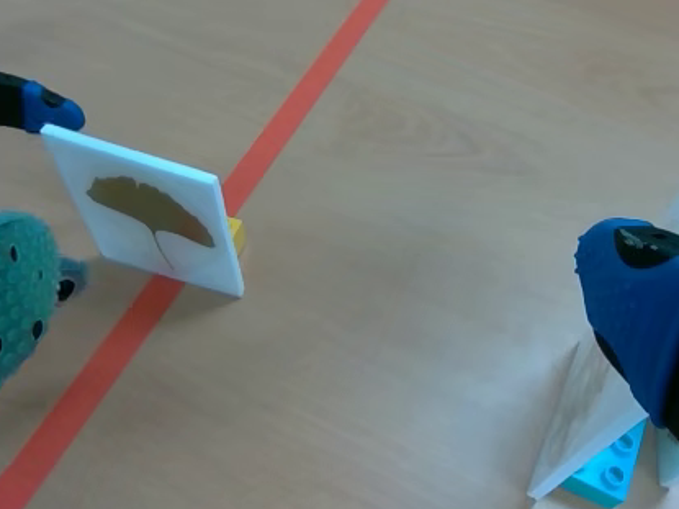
The z-distance from the camera to the card located at 151,213 is 32.6 cm.
Between the point at 103,481 and the point at 203,9, the one more in the foreground is the point at 103,481.
The scene depth at the point at 170,434 is 32.8 cm.
In this photo, of the point at 208,211 and the point at 188,115, the more distant one is the point at 188,115.
